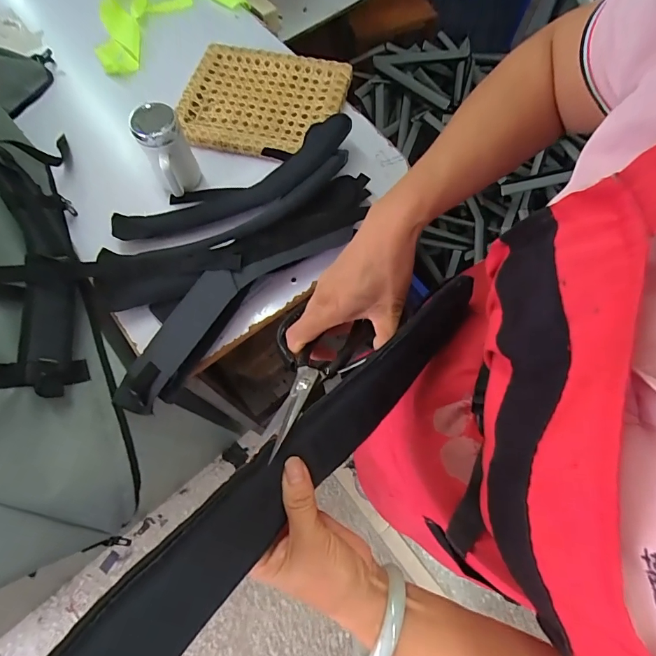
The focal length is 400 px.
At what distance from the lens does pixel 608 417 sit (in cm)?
17.5

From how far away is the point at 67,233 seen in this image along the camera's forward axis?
2.240ft

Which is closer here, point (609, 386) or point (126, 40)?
point (609, 386)

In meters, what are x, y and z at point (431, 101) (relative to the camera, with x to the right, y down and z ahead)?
(0.274, -0.603, 1.055)

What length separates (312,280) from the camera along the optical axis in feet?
2.229

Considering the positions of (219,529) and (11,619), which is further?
(11,619)

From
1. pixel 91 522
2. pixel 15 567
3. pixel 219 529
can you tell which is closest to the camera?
pixel 219 529

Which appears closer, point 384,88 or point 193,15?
point 193,15

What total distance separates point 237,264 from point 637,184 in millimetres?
531

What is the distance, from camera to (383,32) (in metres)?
1.428

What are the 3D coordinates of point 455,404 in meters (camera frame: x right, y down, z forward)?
(0.101, 0.061, 0.314)

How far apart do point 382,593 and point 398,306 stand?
0.214 meters

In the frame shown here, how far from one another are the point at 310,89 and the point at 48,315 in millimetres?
630

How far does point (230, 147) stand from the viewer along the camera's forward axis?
2.460ft

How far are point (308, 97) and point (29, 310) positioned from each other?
62.2 centimetres

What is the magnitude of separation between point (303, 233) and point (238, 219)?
0.125m

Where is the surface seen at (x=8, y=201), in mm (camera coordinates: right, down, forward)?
(-506, -200, 627)

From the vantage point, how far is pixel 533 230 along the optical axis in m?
0.236

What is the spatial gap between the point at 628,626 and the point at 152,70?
1.430 metres

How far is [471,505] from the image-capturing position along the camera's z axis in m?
0.306

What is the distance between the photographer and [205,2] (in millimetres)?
908

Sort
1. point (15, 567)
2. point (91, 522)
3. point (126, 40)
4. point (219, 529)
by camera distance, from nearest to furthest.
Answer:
1. point (219, 529)
2. point (15, 567)
3. point (91, 522)
4. point (126, 40)

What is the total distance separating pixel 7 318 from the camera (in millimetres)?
556
